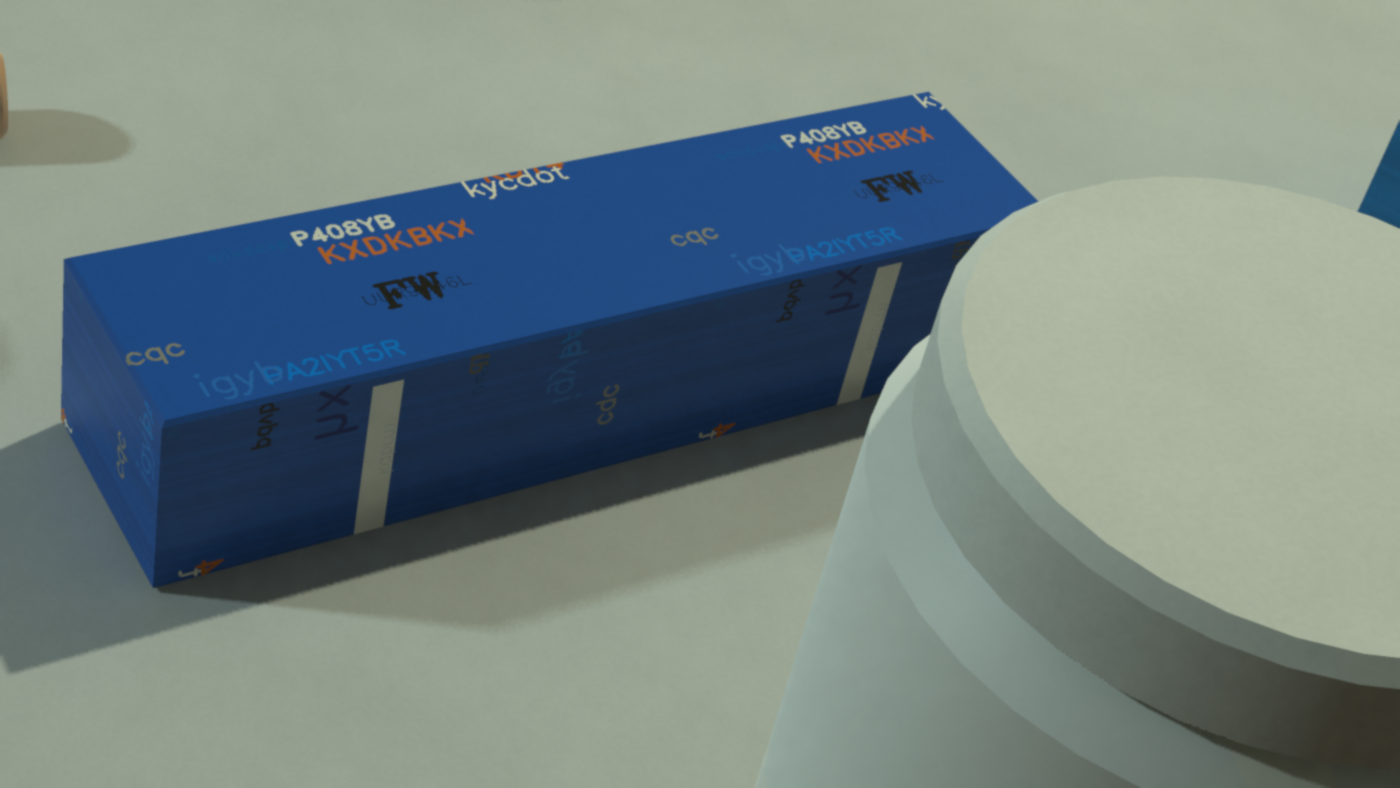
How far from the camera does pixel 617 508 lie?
1.416 ft

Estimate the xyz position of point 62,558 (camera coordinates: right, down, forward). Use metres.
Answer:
(-0.106, 0.027, 0.398)

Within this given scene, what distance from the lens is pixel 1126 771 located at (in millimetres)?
228

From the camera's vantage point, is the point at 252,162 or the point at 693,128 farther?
the point at 693,128

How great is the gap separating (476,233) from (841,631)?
18.1cm

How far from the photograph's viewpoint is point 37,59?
0.501 m

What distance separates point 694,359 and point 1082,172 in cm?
14.9

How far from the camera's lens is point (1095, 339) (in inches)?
9.67

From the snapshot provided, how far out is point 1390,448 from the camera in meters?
0.241

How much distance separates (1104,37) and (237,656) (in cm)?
29.7

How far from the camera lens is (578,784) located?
382 millimetres

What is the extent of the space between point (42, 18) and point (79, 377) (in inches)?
5.39

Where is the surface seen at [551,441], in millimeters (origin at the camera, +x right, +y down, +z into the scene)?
(-26, 8, 425)

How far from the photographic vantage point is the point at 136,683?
14.98 inches

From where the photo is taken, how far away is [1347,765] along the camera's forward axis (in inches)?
8.85

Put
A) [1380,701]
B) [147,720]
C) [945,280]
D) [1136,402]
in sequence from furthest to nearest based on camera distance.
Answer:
[945,280] → [147,720] → [1136,402] → [1380,701]

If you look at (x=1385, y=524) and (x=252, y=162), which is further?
(x=252, y=162)
